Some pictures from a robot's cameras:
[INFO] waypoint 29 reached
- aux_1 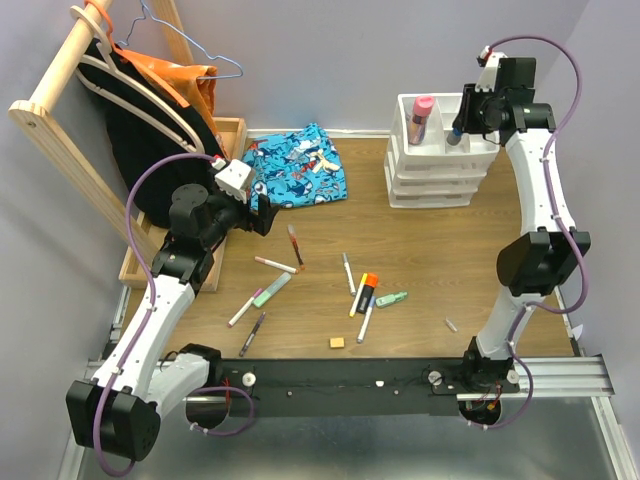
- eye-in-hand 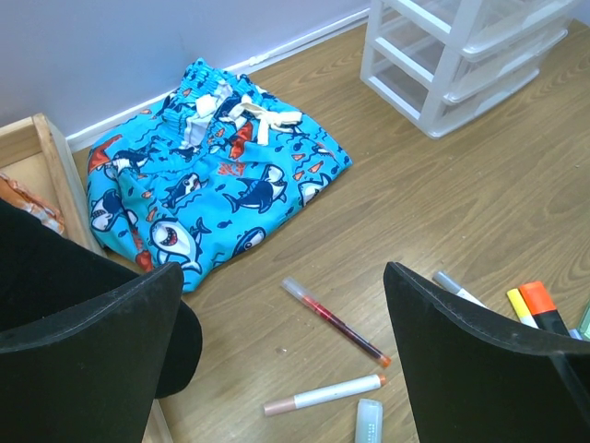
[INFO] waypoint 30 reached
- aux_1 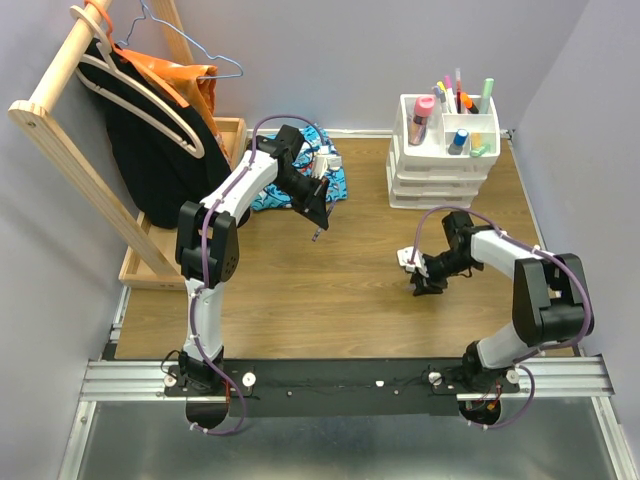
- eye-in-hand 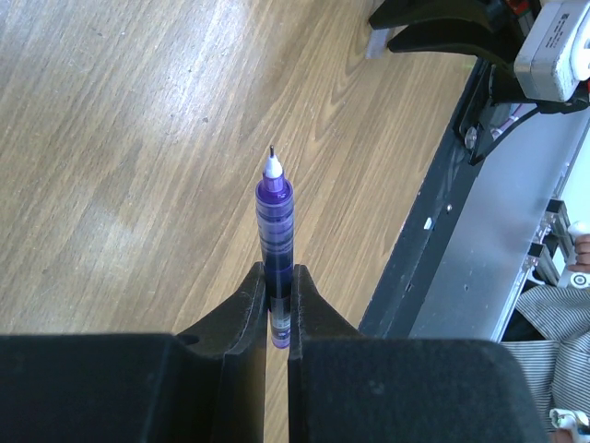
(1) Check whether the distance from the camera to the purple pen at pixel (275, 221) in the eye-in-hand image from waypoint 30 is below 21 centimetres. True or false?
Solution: True.
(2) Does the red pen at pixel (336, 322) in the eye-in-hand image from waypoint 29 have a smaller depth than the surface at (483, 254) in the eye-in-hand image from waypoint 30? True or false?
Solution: True.
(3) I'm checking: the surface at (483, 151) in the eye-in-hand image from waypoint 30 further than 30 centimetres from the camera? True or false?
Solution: True.
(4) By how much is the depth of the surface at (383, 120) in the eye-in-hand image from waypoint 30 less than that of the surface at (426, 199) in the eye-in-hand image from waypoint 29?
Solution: 10 centimetres.
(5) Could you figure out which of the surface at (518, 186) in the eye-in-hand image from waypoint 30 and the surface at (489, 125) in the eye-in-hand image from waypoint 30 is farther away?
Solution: The surface at (518, 186) in the eye-in-hand image from waypoint 30.
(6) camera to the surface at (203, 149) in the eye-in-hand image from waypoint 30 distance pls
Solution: 25 centimetres.
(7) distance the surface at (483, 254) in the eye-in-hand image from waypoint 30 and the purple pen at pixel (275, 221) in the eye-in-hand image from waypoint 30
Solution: 64 centimetres.
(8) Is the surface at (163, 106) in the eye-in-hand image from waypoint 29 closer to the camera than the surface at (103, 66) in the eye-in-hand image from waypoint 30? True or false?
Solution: False.
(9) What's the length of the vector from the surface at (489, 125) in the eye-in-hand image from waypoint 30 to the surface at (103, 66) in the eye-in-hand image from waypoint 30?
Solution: 50 centimetres.
